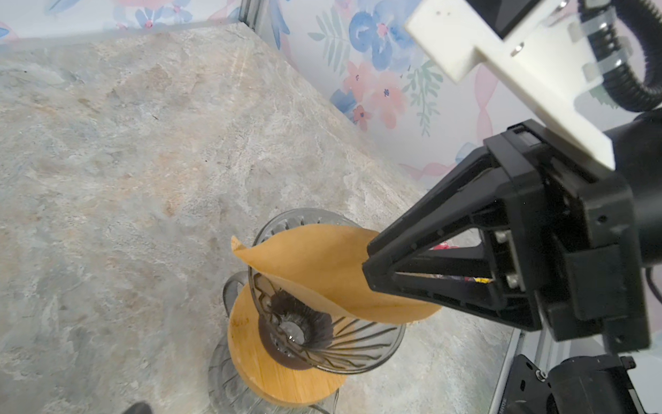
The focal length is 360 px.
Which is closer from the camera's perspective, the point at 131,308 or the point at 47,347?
the point at 47,347

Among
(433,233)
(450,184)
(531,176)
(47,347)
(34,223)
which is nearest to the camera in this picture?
(531,176)

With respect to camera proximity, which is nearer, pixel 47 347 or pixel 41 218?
pixel 47 347

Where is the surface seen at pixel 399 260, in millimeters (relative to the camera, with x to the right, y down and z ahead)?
(33, 24, 171)

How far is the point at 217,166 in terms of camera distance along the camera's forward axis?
0.48m

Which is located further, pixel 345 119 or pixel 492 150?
pixel 345 119

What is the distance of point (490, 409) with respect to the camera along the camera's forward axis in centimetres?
42.6

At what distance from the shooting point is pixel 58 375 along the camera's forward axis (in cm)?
28.5

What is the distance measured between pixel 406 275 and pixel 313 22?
655 millimetres

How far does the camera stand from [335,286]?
203 millimetres

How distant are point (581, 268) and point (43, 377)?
0.36m

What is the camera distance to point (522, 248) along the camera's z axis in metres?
0.14

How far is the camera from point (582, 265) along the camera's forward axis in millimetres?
121

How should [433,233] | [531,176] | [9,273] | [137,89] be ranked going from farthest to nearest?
[137,89], [9,273], [433,233], [531,176]

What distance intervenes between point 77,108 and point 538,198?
0.51 m

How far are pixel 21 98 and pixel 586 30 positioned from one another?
54.2 centimetres

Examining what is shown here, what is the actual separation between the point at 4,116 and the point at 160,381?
12.94 inches

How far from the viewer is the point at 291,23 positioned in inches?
29.44

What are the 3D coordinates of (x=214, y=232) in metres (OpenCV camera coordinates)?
(-0.136, 0.029, 0.420)

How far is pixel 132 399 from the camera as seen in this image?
29.5cm

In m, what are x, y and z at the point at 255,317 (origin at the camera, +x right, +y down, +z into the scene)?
(-0.056, 0.076, 0.263)

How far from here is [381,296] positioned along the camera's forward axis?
0.20 meters

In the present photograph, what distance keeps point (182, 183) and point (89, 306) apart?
166 mm
